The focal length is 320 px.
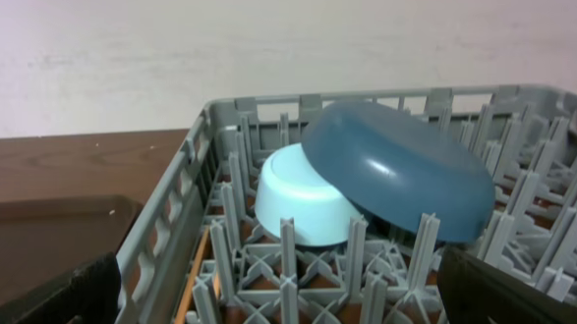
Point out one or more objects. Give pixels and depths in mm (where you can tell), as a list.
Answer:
- dark-blue plate (396,167): 256 mm
- grey rack (166,221): 261 mm
- chopstick (189,286)

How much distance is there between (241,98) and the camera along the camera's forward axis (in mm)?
462

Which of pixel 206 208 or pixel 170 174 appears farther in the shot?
pixel 206 208

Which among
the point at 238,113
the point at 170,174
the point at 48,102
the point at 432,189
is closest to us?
the point at 432,189

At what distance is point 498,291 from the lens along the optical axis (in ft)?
0.233

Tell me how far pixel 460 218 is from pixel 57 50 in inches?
26.21

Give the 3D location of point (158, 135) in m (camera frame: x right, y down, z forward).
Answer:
(-0.251, -0.052, 0.606)

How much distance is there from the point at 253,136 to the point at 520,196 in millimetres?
330

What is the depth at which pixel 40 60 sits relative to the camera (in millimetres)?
554

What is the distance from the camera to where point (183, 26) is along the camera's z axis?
0.535 meters

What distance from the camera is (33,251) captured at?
337mm

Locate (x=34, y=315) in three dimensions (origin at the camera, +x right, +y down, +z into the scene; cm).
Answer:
(-5.0, 3.0, 6.1)

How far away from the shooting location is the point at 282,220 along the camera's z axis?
236mm

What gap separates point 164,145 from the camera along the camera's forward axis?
22.15 inches

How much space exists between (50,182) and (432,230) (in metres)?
0.521

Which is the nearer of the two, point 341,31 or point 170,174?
point 170,174

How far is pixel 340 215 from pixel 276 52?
382mm

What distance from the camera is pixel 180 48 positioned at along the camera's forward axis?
0.552 m
